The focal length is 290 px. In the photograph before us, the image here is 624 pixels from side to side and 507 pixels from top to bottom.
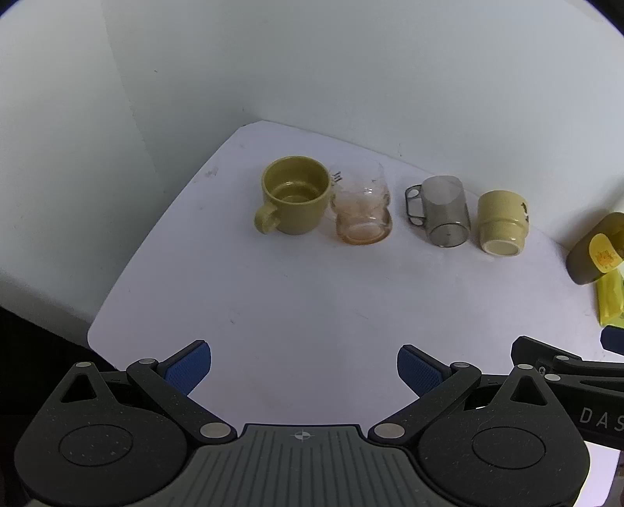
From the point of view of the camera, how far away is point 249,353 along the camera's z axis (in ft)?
0.999

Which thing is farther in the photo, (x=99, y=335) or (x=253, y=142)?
(x=253, y=142)

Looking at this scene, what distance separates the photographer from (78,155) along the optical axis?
437 mm

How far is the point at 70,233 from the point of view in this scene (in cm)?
49.4

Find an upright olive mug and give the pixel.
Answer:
(293, 195)

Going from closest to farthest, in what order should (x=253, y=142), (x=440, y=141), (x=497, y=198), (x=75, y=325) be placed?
(x=497, y=198), (x=440, y=141), (x=253, y=142), (x=75, y=325)

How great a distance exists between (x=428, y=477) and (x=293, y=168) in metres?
0.360

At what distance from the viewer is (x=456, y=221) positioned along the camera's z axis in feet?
1.156

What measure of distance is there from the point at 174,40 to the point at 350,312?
54.9 cm

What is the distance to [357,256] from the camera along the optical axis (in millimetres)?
367

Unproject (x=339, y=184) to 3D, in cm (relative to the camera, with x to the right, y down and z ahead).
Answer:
(4.0, -10.8, 34.6)

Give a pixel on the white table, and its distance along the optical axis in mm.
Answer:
(296, 304), 334 mm

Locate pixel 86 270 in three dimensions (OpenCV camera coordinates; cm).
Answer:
(-55.2, -0.5, 58.1)

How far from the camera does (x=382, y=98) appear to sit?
37.1 cm

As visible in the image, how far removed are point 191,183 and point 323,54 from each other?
280 mm

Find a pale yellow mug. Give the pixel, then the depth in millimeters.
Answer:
(501,222), 339 millimeters

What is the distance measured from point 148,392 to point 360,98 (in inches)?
17.85

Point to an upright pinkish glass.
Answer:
(362,206)

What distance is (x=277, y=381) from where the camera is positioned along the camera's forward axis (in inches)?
11.54

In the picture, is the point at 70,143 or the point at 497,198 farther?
the point at 70,143

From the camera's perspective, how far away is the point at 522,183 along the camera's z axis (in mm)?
375

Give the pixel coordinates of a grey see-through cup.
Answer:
(442, 210)
